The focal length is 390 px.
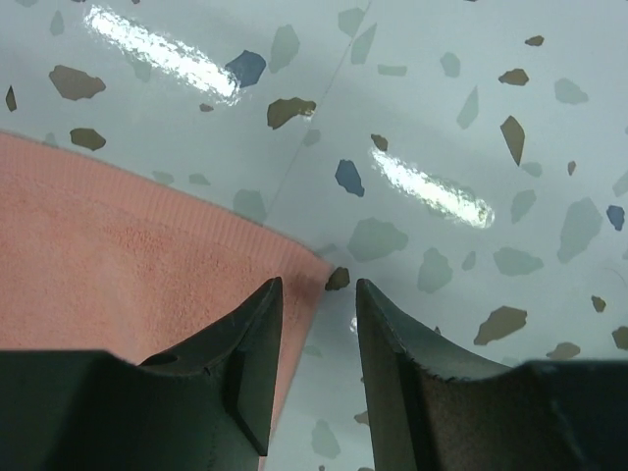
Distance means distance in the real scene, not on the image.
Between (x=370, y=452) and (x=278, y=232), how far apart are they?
11.7 cm

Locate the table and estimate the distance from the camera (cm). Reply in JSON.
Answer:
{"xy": [471, 147], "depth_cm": 14.9}

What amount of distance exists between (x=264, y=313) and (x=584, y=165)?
13.6 centimetres

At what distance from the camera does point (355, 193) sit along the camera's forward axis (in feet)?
0.507

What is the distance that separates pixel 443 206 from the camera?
15.5 centimetres

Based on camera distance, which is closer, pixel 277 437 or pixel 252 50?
pixel 252 50

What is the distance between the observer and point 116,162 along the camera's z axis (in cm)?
15.3

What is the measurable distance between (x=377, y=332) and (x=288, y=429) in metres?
0.114

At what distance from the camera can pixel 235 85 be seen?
0.145 m

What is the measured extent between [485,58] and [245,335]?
129mm

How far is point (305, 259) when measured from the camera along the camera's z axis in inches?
6.35

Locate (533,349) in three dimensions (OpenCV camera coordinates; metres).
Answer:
(0.094, 0.048, 0.170)

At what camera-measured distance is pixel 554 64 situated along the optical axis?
0.463 ft

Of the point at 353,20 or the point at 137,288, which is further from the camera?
the point at 137,288

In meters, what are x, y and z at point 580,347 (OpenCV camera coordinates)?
(0.115, 0.047, 0.169)

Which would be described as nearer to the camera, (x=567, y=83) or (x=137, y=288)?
(x=567, y=83)

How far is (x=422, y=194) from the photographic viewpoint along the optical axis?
15.4 centimetres

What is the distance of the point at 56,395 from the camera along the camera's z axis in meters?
0.032
